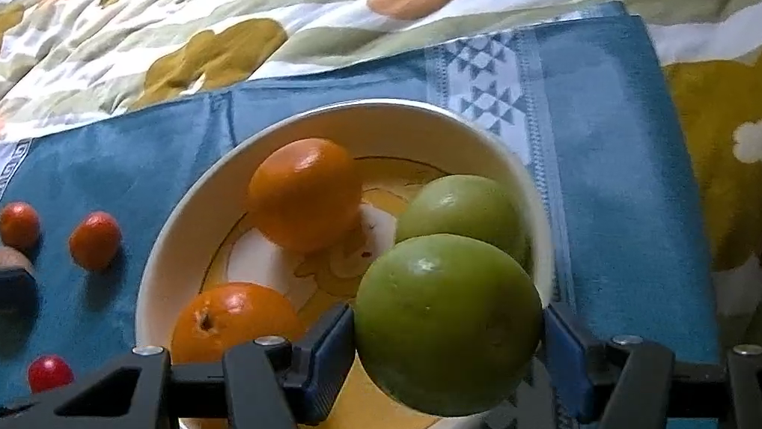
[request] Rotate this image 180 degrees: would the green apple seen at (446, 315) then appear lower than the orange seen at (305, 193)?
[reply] No.
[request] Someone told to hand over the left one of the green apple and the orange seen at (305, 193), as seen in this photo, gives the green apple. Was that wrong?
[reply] Yes.
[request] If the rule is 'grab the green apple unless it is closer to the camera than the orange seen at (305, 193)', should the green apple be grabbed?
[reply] No.
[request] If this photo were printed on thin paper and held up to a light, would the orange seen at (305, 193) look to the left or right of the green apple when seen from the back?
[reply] Right.
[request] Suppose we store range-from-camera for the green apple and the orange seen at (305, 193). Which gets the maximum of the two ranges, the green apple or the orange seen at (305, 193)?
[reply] The orange.
